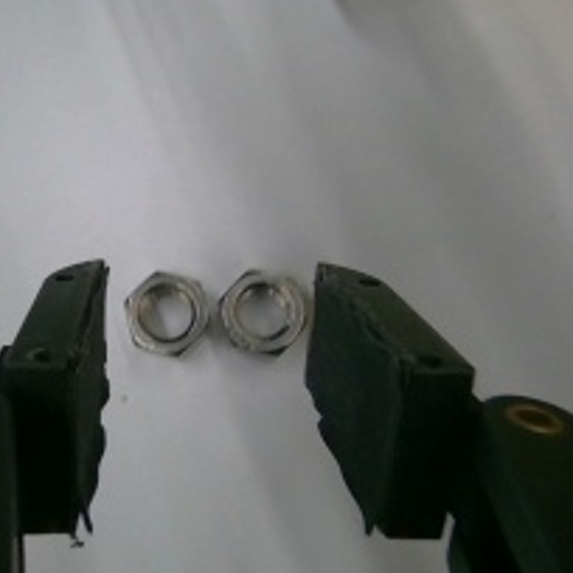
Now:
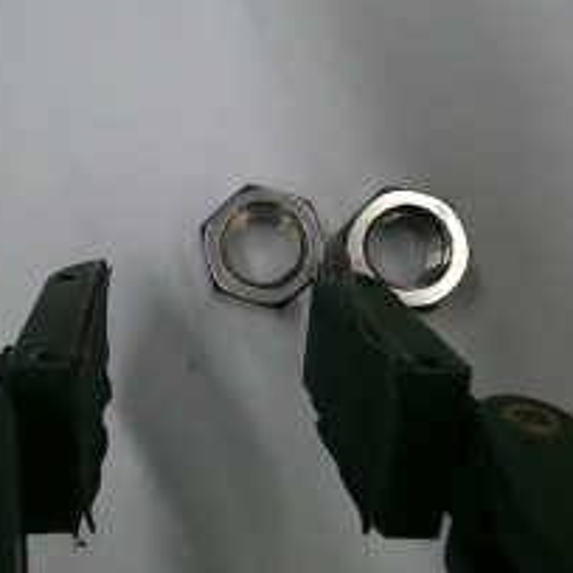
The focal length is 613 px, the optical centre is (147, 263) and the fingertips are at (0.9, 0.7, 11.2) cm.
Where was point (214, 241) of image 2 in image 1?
[134, 310]
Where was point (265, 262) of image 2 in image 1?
[172, 324]
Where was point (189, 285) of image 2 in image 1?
[121, 339]
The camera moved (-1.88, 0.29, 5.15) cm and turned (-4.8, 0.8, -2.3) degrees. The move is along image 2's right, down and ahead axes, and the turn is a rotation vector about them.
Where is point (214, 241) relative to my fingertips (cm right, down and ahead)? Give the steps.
Match in image 1: (134, 310)
Lens distortion: small
With the camera's turn undone = (134, 310) rotated by (4.8, -0.8, 2.3) degrees = (125, 258)
Shift in x = 125 - 214 = -89 px
Pixels from centre = 125 - 147 = -22 px
Depth = (focal length * move right - pixels from centre * move ahead) / shift = (613 * (-1.88) - (-22) * 5.15) / (-89) = (-1152.44 - (-113.3)) / (-89) = -1039.14 / (-89) = 11.7 cm
Right of the camera = (x - centre x) * depth / focal length = (214 - 147) * 11.7 / 613 = 1.3 cm
Down from the camera = (y - centre y) * depth / focal length = (241 - 263) * 11.7 / 613 = -0.4 cm
From the fingertips = (right, down, depth) - fingertips = (1.3, -0.4, 11.7) - (0.9, 0.7, 11.2) = (0.4, -1.1, 0.5) cm
Would the fingertips close on that exact spot? maybe
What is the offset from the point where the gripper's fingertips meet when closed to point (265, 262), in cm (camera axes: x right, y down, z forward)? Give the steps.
Match in image 1: (172, 324)
Lens distortion: small
With the camera's turn undone = (172, 324) rotated by (4.8, -0.8, 2.3) degrees = (162, 273)
Shift in x = 162 - 265 = -103 px
Pixels from centre = 162 - 147 = 15 px
Depth = (focal length * move right - pixels from centre * move ahead) / shift = (613 * (-1.88) - 15 * 5.15) / (-103) = (-1152.44 - 77.25) / (-103) = -1229.69 / (-103) = 11.9 cm
Right of the camera = (x - centre x) * depth / focal length = (265 - 147) * 11.9 / 613 = 2.3 cm
Down from the camera = (y - centre y) * depth / focal length = (262 - 263) * 11.9 / 613 = 0.0 cm
From the fingertips = (right, down, depth) - fingertips = (2.3, 0.0, 11.9) - (0.9, 0.7, 11.2) = (1.4, -0.7, 0.7) cm
Would the fingertips close on that exact spot? maybe
